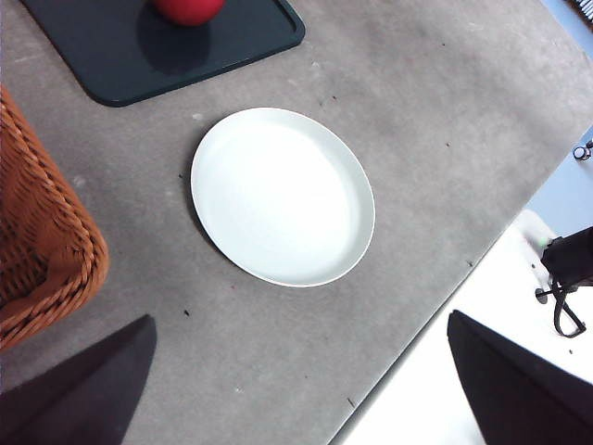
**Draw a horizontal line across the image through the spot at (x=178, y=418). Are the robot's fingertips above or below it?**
In the image, the robot's fingertips are above the spot at (x=178, y=418).

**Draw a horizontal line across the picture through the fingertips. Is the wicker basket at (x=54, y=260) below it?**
No.

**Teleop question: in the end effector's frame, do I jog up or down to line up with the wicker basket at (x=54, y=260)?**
You'd move down.

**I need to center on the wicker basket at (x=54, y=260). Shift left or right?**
Confirmed: left.

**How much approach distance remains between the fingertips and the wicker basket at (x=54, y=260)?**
Something like 6.2 inches.

